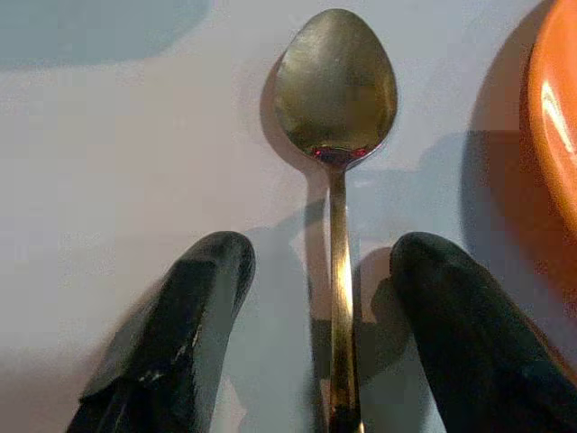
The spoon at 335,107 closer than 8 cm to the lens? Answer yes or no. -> No.
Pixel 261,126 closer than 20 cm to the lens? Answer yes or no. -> Yes.
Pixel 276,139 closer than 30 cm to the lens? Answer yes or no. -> Yes.
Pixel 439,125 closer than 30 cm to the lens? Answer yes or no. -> Yes.
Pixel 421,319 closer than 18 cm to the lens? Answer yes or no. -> Yes.
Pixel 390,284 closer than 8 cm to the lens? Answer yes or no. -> No.
